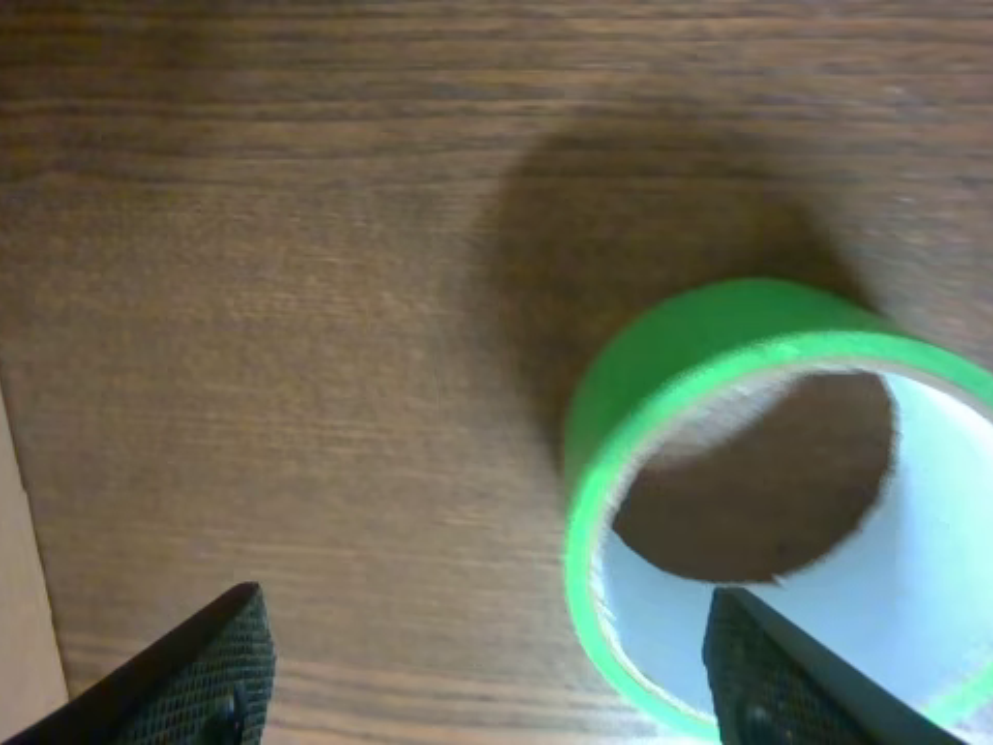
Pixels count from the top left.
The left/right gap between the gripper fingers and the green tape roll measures 4.4 centimetres to the right.
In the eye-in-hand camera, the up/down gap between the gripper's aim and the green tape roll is 2.7 centimetres up.
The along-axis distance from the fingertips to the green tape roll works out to 4.2 centimetres.
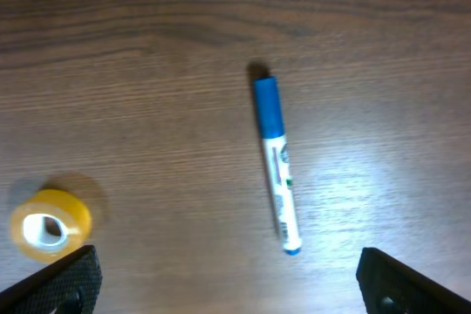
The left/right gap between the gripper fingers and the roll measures 14.0 centimetres to the left.
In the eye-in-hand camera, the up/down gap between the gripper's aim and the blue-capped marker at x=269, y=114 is 2.1 centimetres up.
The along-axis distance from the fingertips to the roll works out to 10.7 centimetres.
